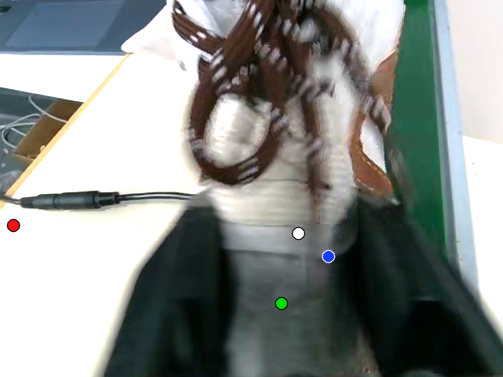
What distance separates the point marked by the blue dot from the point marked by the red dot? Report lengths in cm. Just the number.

23.4

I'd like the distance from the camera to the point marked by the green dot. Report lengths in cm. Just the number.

7.6

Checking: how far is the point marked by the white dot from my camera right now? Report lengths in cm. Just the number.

7.6

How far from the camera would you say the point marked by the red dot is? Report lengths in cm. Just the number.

23.8

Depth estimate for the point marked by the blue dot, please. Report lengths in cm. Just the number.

7.7

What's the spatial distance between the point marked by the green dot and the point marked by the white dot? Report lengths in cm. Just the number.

1.5

